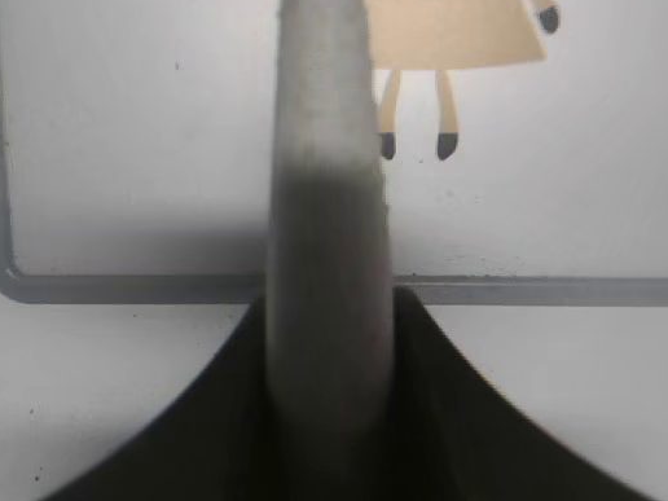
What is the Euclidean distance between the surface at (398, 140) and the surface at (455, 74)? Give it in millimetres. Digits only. 22
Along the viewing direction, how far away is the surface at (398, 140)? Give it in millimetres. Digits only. 162
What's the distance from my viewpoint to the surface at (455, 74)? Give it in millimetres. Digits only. 158
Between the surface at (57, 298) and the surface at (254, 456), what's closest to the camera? surface at (254, 456)
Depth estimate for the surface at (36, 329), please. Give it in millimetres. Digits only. 183
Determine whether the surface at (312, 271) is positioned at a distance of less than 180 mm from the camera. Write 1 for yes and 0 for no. 1
